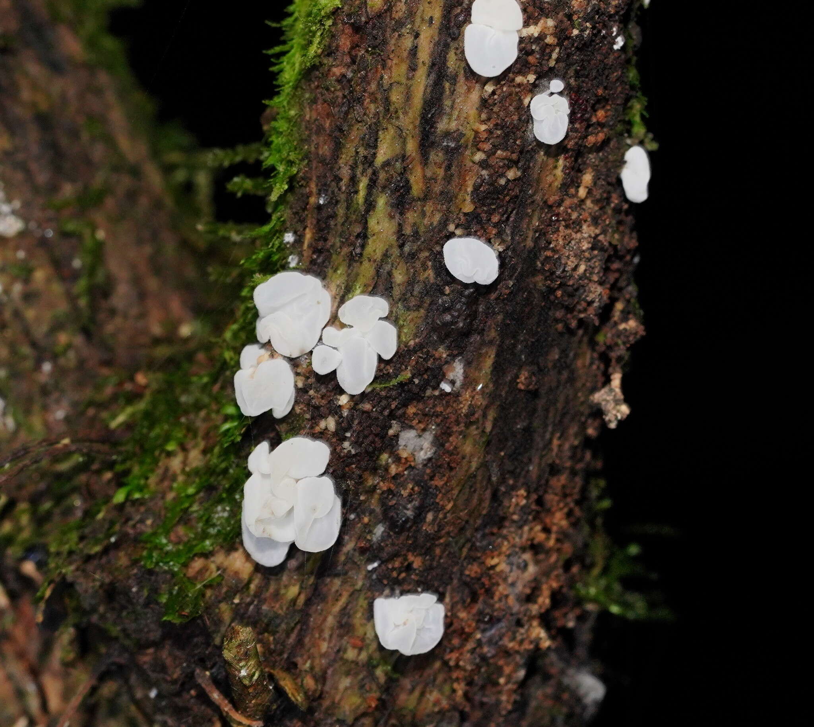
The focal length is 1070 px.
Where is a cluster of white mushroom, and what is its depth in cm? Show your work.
Location: (301, 334)
Endpoints: (234, 374), (387, 311)
Span in pixels = sqrt((387 - 234)^2 + (374 - 311)^2) = 165 px
Actual span ≈ 2.4 cm
Distance from the camera = focal length * actual span / span in pixels = 1070 * 2.4 / 165 = 15.6 cm
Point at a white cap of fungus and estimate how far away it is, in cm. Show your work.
Location: (291, 498)
Endpoints: (281, 562), (295, 436)
Span in pixels = sqrt((295 - 281)^2 + (562 - 436)^2) = 127 px
Actual span ≈ 1.8 cm
Distance from the camera = focal length * actual span / span in pixels = 1070 * 1.8 / 127 = 15.2 cm
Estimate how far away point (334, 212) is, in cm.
15.4
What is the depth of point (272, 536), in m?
0.155
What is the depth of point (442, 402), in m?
0.156
